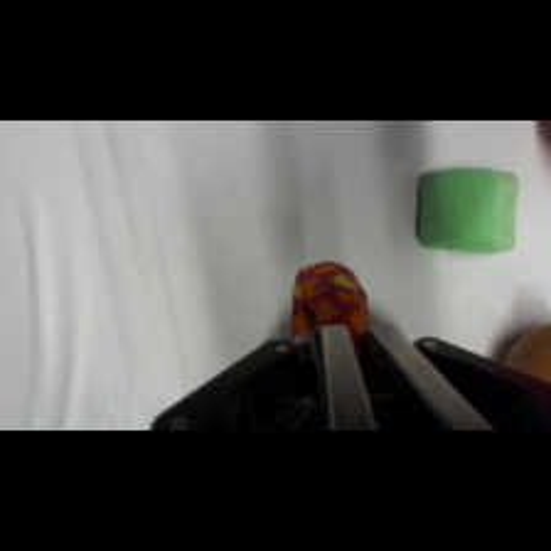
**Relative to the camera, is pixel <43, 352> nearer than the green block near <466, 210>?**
no

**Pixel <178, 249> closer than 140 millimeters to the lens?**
no

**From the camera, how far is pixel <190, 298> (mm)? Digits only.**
340

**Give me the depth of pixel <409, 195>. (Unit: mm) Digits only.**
326

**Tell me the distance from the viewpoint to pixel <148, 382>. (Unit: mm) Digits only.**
352

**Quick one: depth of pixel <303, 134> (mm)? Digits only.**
318

